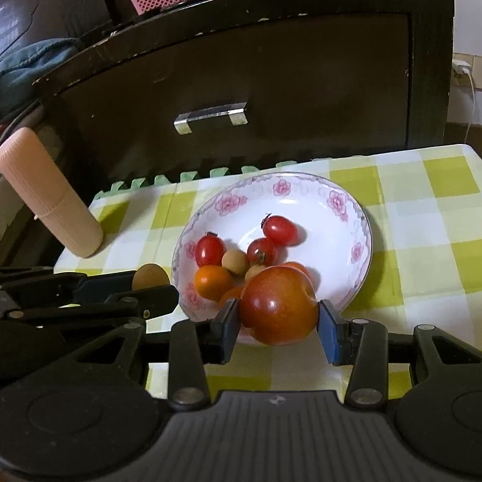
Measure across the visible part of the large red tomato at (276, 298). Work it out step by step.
True span ≈ 3.7 cm
Edges: (271, 266), (284, 344)
Span in pixels = √((284 − 271)² + (344 − 266)²) = 79 px
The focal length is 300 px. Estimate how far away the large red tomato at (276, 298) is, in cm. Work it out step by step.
Depth = focal length × true span ÷ span in pixels = 300 × 3.7 ÷ 79 = 14.1 cm
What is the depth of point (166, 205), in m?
0.384
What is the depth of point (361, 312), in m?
0.245
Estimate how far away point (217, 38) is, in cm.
26.4
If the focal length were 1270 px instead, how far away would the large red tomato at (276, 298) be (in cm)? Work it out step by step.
Depth = focal length × true span ÷ span in pixels = 1270 × 3.7 ÷ 79 = 59.5 cm
